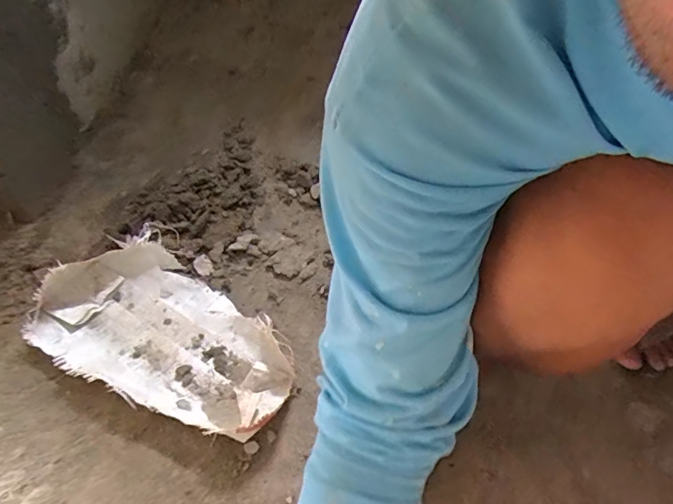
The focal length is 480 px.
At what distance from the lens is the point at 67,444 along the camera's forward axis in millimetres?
597

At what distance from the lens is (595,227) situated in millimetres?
233

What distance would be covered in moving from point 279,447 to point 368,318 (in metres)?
0.37

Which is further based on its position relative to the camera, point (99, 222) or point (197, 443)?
point (99, 222)

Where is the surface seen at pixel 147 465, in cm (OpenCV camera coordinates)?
(-23.0, 25.9, 58.1)

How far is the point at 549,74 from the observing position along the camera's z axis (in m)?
0.20

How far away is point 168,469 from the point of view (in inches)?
22.89

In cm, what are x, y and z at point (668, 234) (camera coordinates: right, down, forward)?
(15.4, -0.8, 22.3)

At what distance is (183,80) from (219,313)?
2.519ft

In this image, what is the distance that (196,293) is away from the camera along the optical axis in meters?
0.74

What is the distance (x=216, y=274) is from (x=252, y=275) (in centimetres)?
5.9

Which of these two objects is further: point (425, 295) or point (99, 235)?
point (99, 235)

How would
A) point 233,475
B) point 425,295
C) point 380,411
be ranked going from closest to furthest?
1. point 425,295
2. point 380,411
3. point 233,475

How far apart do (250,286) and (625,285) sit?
608mm

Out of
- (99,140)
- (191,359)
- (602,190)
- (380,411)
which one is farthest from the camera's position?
(99,140)

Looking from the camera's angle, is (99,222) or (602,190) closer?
(602,190)

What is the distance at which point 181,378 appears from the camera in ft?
2.15

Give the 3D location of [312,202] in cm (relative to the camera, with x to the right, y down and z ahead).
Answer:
(-4.6, -9.4, 91.0)

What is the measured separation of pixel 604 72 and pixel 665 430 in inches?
25.02

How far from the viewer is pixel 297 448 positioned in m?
0.60

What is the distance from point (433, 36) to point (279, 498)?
53.2 cm

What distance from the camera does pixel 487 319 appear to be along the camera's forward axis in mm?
309

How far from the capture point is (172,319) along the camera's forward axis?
2.356 ft
